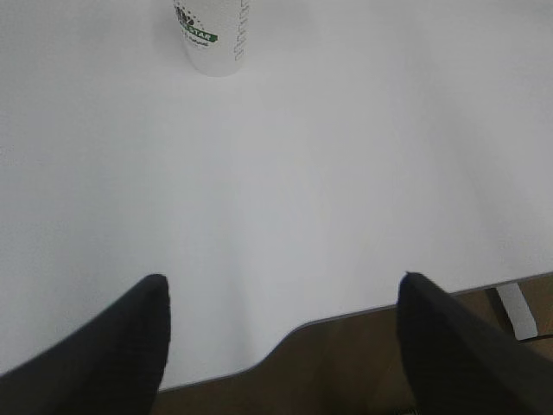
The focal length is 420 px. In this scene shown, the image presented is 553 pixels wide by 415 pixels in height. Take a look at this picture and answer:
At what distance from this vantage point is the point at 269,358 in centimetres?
31.9

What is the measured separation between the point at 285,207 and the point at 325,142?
0.080m

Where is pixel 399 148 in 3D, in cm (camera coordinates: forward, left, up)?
(40.8, -11.8, 4.3)

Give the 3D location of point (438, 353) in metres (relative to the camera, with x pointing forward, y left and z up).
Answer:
(0.091, -0.035, -0.034)

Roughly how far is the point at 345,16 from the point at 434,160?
20.3 centimetres

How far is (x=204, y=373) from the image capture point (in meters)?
0.304

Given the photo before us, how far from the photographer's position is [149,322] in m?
0.100

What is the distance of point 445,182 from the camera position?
392 mm

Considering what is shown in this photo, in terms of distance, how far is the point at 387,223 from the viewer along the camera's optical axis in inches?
14.55

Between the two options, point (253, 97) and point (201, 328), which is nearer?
point (201, 328)

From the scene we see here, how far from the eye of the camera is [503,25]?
49.8 centimetres

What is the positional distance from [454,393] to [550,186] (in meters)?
0.386

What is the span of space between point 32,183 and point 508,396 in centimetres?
38.4

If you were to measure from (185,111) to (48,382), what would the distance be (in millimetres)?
362

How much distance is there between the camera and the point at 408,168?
0.397m

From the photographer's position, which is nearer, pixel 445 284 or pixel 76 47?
pixel 445 284

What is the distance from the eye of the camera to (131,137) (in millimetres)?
392

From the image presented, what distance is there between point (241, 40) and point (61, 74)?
180mm

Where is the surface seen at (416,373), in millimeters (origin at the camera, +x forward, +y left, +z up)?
(101, -33, -43)

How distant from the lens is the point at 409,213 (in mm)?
375
